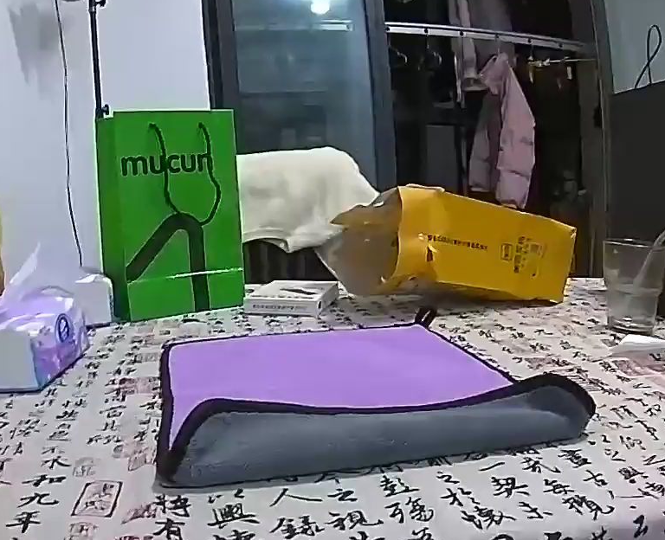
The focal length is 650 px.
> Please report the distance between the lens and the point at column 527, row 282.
approximately 875 millimeters
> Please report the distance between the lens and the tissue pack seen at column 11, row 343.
approximately 498 millimeters
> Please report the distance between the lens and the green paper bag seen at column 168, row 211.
approximately 816 millimeters
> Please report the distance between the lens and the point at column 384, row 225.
approximately 779 millimeters
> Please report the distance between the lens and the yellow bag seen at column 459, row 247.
approximately 808 millimeters
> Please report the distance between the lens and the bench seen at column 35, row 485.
approximately 339 millimeters
